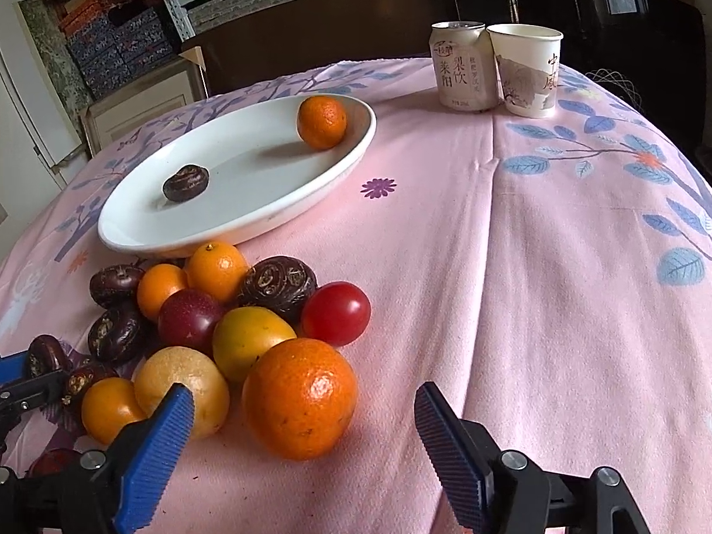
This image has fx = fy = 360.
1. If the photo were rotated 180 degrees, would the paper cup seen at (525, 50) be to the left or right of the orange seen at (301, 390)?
Left.
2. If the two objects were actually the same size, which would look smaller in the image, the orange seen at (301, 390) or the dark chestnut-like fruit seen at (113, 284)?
The dark chestnut-like fruit.
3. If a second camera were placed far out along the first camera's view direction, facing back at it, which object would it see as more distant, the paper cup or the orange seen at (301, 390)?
The orange.
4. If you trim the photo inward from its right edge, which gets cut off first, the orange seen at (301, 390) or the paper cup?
The paper cup.
